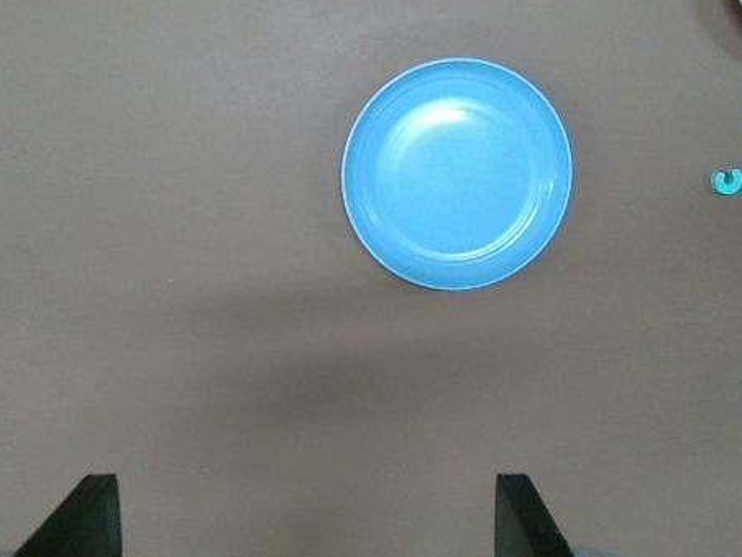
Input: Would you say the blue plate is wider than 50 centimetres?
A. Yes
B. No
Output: B
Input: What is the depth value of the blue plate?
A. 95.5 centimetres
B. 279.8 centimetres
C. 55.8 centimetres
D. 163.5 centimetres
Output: C
